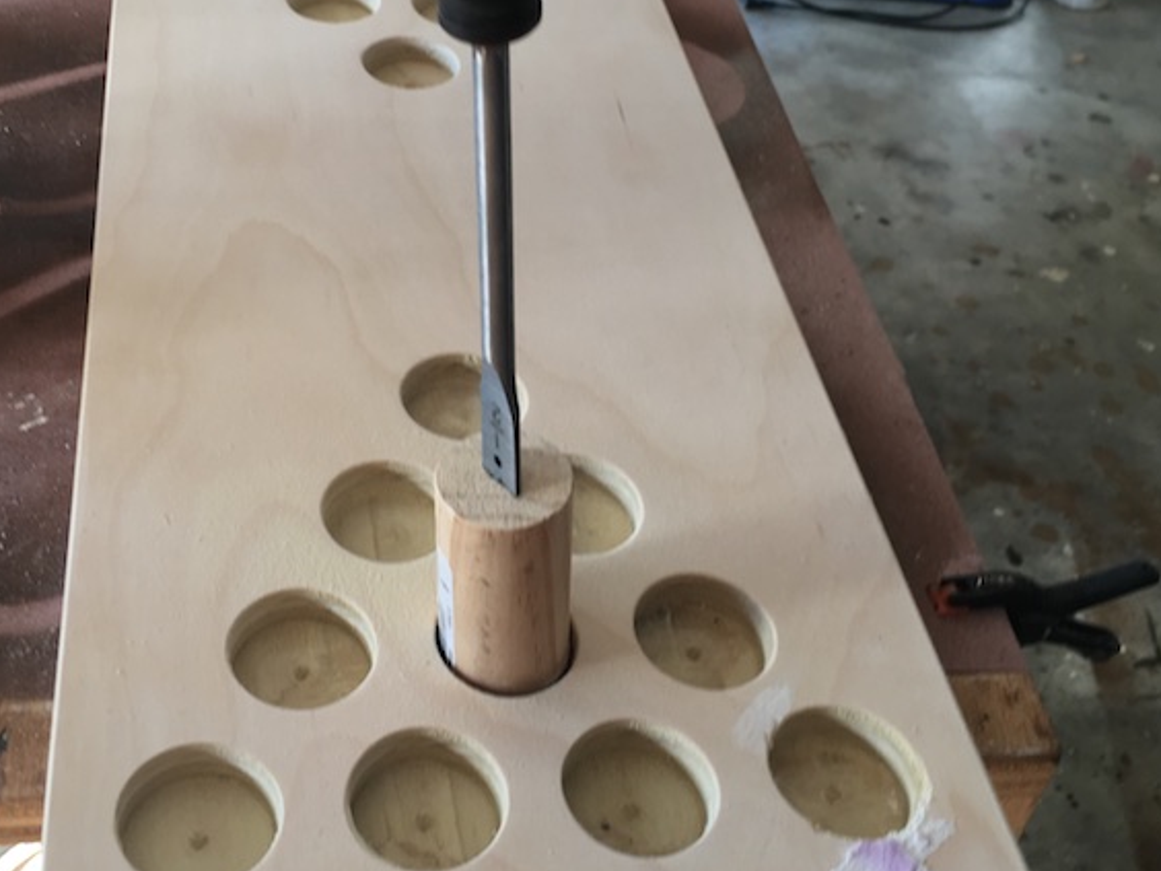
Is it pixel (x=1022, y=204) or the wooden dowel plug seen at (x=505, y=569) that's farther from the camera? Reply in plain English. I think pixel (x=1022, y=204).
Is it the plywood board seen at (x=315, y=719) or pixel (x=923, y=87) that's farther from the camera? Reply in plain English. I think pixel (x=923, y=87).
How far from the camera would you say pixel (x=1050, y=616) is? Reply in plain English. Estimated at 67.1 centimeters.
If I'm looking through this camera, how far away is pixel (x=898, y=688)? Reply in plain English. About 63.0 centimeters from the camera.
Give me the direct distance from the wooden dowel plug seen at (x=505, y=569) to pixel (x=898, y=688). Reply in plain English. About 12.2 centimeters.
